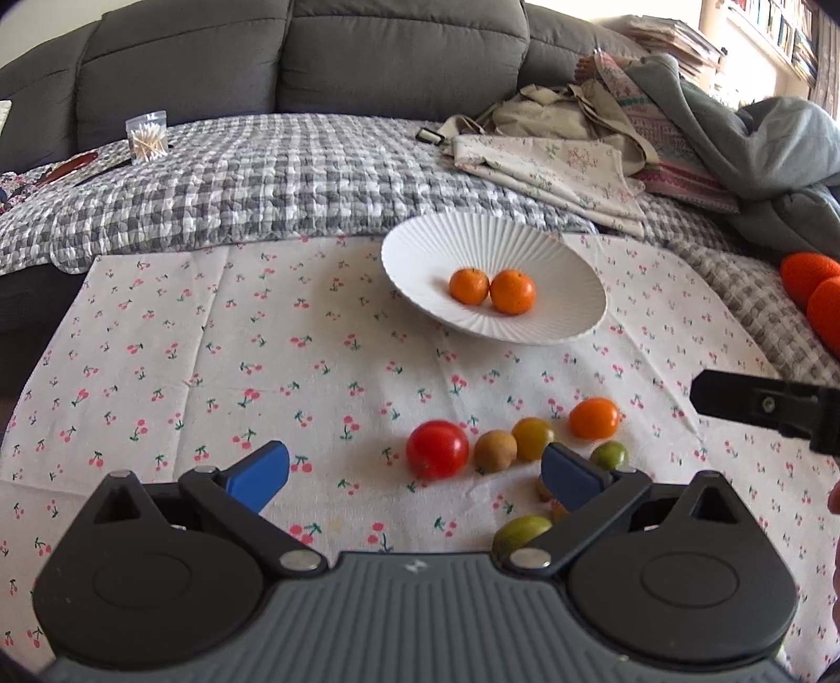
Question: Suppose a radar at the camera lens pinged once. Would the echo off the orange tomato at <512, 288> arrive after the echo off the red tomato at <439, 446>?
Answer: Yes.

Question: To focus on the orange tomato at <512, 288> instead of the red tomato at <439, 446>, should a photographer set the lens nearer or farther?
Answer: Farther.

Question: Sweeping your gaze down the frame from its upper edge, which would you notice first, the orange tomato at <512, 288> or the red tomato at <439, 446>?
Answer: The orange tomato.

Question: As a diptych made by cutting this image in two, which panel omits the part of the cherry-print cloth at <179, 361>, right or left?
Answer: Right.

